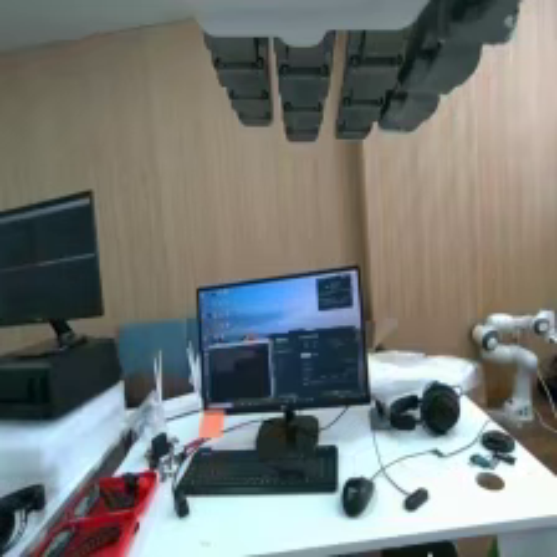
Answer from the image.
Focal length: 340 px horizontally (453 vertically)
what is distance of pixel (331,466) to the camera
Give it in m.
0.925 metres
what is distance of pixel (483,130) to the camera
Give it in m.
2.539 metres
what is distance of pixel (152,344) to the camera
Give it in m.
2.584 metres
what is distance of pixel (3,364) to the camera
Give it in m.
1.116 metres
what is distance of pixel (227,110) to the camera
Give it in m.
2.745 metres
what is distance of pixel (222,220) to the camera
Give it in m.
2.805 metres
